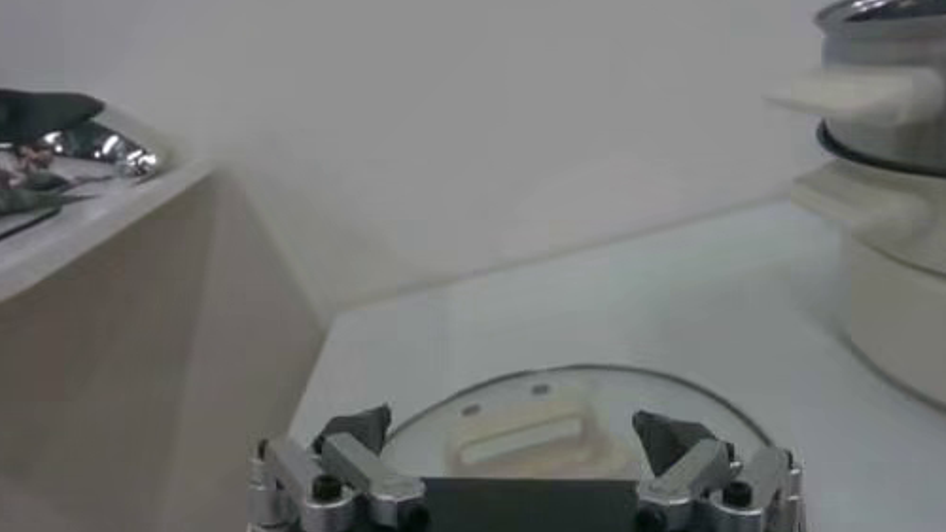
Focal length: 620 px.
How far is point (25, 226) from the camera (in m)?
0.459
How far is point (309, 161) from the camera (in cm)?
65.7
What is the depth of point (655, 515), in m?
0.146
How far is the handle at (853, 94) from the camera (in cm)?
30.0
